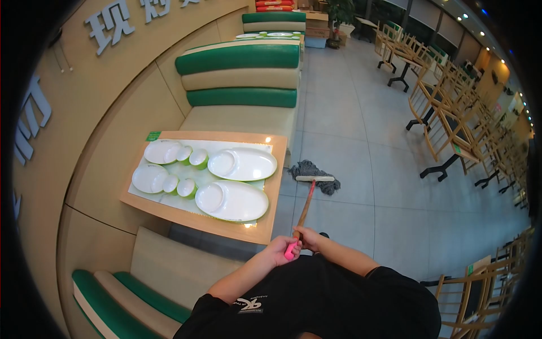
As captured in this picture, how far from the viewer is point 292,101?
1.349 m

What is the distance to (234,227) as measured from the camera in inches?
29.90

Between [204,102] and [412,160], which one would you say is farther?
[412,160]

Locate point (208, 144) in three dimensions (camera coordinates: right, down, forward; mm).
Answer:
(-371, -179, 876)

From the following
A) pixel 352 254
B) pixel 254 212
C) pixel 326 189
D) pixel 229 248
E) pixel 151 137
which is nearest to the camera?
pixel 352 254

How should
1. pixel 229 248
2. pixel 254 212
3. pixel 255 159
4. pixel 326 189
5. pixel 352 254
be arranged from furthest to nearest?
pixel 326 189 > pixel 229 248 > pixel 255 159 > pixel 254 212 > pixel 352 254

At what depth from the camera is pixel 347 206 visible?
1453 mm

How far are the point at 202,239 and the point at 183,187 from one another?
0.713 meters

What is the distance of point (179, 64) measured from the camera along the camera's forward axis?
42.24 inches

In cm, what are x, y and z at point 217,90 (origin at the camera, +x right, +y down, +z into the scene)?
(-52.8, -75.7, 131.9)

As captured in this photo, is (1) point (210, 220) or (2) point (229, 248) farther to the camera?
(2) point (229, 248)

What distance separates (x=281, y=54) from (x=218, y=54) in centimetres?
49.4

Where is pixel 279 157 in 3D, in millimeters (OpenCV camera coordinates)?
(8, -101, 869)

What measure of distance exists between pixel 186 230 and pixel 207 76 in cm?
129.0

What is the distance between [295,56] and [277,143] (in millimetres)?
678

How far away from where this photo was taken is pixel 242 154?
2.812ft

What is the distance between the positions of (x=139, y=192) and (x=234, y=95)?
1.070m

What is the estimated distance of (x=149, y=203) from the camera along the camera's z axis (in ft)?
2.538

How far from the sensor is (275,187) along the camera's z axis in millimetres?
809

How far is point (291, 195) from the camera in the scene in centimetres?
152.8

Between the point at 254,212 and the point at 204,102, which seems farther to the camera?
the point at 204,102

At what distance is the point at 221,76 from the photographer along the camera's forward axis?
117.2 cm

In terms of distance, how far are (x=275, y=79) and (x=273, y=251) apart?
3.851 feet
